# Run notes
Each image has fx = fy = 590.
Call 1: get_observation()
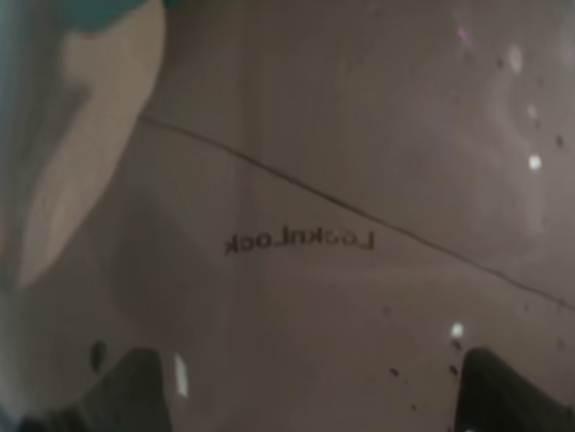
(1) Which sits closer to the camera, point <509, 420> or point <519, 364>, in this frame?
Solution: The nearer one is point <509, 420>.
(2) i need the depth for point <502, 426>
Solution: Close to 9.4 centimetres.
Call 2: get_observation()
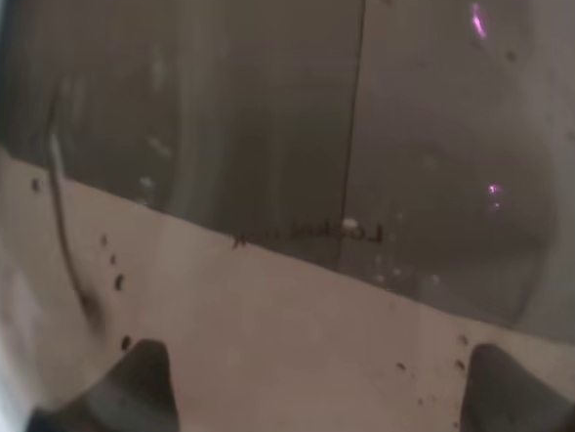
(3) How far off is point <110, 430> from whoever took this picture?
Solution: It's about 9.1 centimetres away.
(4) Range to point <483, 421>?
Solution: About 10.4 centimetres.
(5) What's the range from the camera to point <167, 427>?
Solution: The depth is 11.9 centimetres.
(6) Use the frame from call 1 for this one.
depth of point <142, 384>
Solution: It's 10.2 centimetres away.
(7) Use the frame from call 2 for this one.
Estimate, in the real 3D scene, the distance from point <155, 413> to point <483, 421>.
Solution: Around 5.8 centimetres.
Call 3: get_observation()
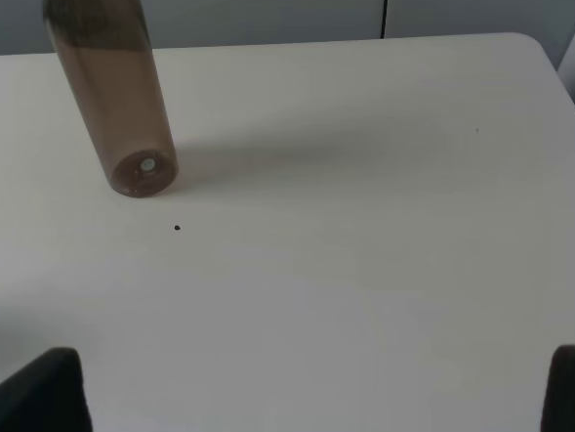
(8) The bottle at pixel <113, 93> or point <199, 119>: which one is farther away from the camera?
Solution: Farther: point <199, 119>
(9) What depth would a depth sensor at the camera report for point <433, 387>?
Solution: I'd say 39.4 centimetres.
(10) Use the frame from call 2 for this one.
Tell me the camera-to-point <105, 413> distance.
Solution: I'd estimate 9.5 centimetres.
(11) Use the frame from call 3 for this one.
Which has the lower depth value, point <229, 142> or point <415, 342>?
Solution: Point <415, 342> is nearer the lens.
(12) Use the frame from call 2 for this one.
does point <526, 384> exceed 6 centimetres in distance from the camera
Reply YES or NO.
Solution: YES.
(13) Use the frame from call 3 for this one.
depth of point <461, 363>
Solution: It's about 40.5 centimetres away.
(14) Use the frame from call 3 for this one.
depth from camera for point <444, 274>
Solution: It's roughly 45.4 centimetres from the lens.
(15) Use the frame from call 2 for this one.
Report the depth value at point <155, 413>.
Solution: The depth is 11.0 centimetres.
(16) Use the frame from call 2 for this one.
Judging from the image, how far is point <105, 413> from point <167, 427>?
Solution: I'd say 2.7 centimetres.
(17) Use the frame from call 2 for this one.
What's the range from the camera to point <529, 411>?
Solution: That's 8.9 centimetres.
